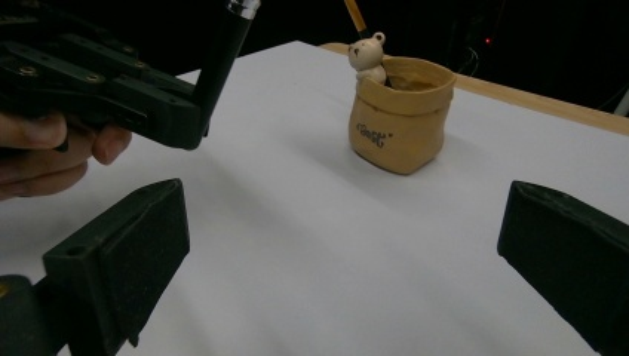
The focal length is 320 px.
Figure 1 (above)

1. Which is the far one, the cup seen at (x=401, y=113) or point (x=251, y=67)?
Point (x=251, y=67)
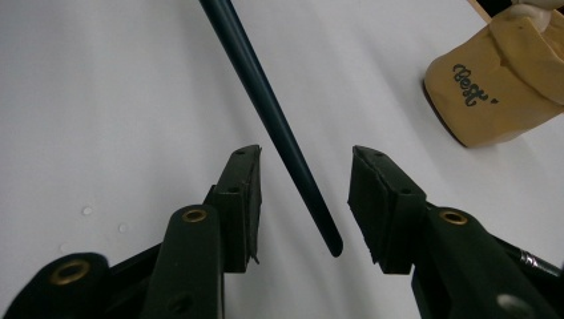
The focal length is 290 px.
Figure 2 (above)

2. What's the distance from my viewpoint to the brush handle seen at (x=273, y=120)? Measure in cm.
About 8.1 cm
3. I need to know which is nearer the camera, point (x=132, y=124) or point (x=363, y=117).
Point (x=132, y=124)
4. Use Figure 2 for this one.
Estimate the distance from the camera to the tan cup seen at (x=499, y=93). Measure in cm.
About 18.5 cm
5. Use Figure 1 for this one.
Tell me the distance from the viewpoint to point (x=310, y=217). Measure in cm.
About 24.5 cm
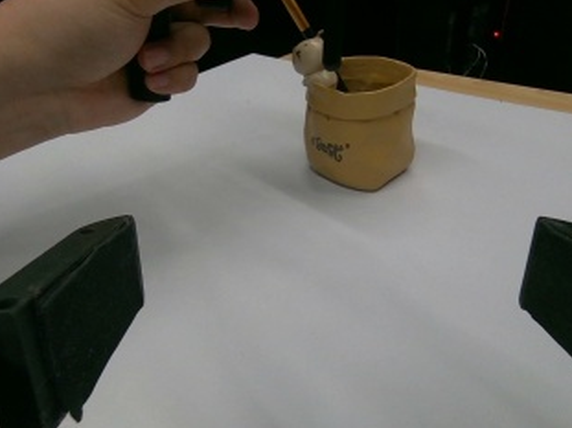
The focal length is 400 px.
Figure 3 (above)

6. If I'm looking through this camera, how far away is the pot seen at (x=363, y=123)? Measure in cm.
About 26.4 cm
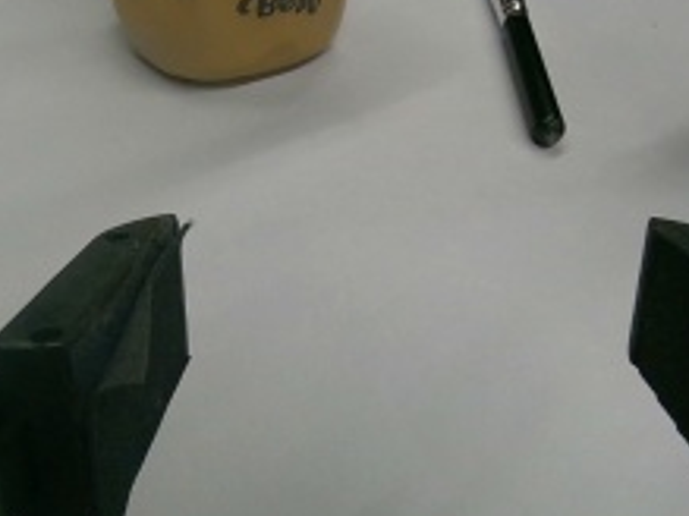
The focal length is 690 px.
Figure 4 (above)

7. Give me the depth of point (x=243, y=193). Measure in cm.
About 20.4 cm
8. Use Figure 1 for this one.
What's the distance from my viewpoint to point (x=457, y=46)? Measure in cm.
About 161.0 cm
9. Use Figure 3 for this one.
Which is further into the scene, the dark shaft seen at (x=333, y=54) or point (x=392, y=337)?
The dark shaft seen at (x=333, y=54)
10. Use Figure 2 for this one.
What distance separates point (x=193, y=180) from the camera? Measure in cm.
About 13.4 cm
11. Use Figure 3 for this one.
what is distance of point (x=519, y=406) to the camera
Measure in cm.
About 15.9 cm
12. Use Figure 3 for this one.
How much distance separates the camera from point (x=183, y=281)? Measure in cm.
About 24.8 cm
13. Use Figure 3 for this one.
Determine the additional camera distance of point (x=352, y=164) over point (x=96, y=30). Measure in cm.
About 9.0 cm
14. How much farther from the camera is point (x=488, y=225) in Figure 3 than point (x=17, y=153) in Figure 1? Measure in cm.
6.9 cm
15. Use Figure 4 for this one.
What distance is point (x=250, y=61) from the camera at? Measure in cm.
About 23.1 cm
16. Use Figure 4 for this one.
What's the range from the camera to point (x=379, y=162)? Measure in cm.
About 22.4 cm
